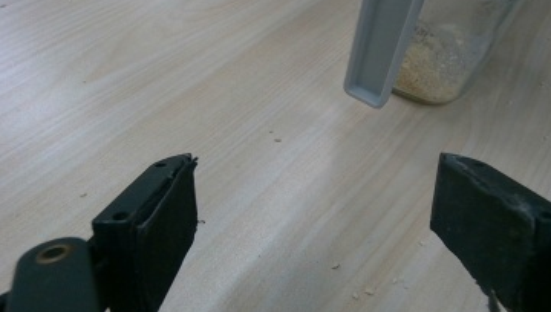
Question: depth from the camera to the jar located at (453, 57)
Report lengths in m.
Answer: About 0.157 metres

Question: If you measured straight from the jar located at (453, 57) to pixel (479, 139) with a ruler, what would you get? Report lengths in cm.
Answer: About 4.8 centimetres

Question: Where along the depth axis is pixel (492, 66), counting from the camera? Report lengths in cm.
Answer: About 20.5 centimetres

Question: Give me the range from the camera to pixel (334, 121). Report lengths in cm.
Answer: About 18.2 centimetres

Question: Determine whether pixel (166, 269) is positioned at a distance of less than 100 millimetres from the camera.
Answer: Yep

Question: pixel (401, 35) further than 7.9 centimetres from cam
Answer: Yep

